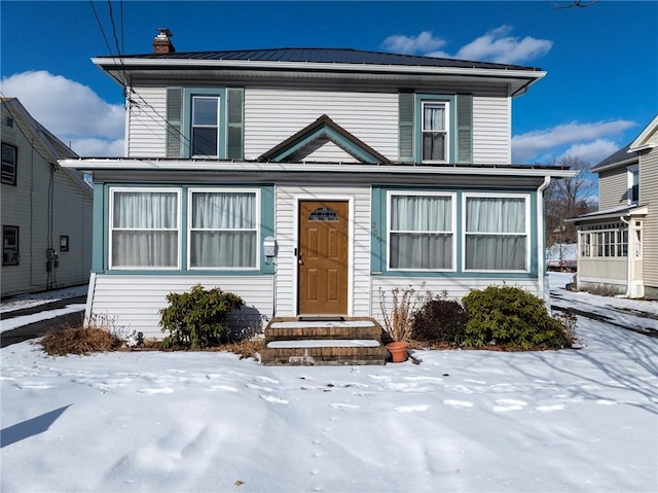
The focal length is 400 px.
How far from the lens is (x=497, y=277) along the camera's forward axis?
7.91 metres

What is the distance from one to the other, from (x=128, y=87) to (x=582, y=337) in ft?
36.9

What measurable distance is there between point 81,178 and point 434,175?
58.6ft

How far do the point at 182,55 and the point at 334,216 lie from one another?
570 centimetres

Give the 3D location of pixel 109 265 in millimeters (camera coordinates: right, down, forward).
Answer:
(-4203, 354, 7570)

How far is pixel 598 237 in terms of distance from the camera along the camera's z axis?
58.9ft

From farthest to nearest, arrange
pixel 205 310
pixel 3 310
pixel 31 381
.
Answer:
1. pixel 3 310
2. pixel 205 310
3. pixel 31 381

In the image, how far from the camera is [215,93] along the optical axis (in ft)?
30.0

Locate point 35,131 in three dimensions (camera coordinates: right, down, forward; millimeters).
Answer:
(-11304, -4435, 15227)

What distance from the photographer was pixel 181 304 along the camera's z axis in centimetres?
681

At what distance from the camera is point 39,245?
15445mm

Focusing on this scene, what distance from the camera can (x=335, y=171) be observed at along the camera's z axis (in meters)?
7.52

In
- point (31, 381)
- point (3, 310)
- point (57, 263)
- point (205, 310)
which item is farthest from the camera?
point (57, 263)

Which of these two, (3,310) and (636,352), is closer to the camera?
(636,352)

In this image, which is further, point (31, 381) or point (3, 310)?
point (3, 310)

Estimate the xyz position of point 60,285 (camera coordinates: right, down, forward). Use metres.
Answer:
(-11.38, 1.65, 16.73)

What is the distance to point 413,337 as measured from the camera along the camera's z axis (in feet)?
24.3

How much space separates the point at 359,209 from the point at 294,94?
3550 millimetres

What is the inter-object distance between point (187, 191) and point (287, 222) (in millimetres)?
2014

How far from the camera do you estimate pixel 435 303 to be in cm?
738

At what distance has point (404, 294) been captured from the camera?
7773 millimetres

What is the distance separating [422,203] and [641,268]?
1281 cm
